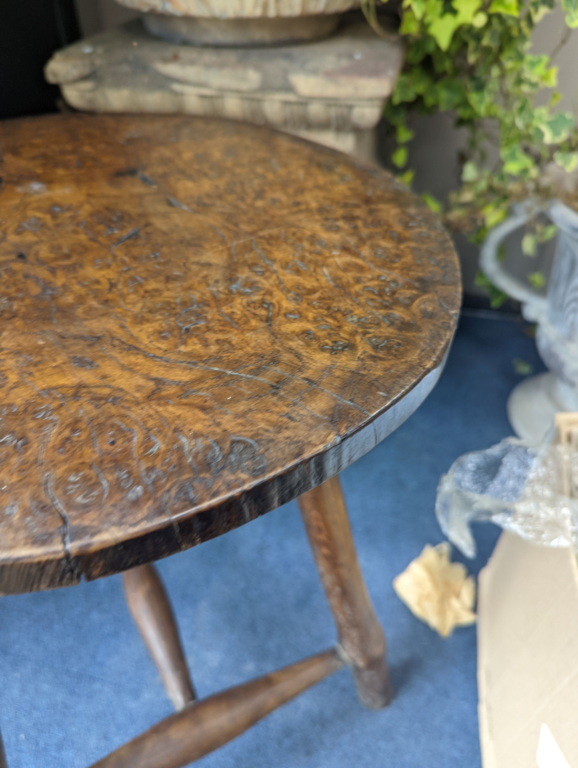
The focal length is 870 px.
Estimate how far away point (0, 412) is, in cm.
68.9
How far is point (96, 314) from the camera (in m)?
0.77
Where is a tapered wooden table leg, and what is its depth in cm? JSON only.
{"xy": [346, 591], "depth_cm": 92.6}
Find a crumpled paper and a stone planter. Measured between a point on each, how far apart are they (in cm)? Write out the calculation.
Crumpled paper: at (437, 590), depth ≈ 113.0 cm
Stone planter: at (239, 80), depth ≈ 113.5 cm
Difference in the image plane ≈ 71.0 cm
Depth difference = 113.5 − 113.0 = 0.5 cm
Distance = √(difference in the image plane² + depth difference²) = √(71.0² + 0.5²) = 71.0 cm
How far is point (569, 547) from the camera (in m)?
0.87
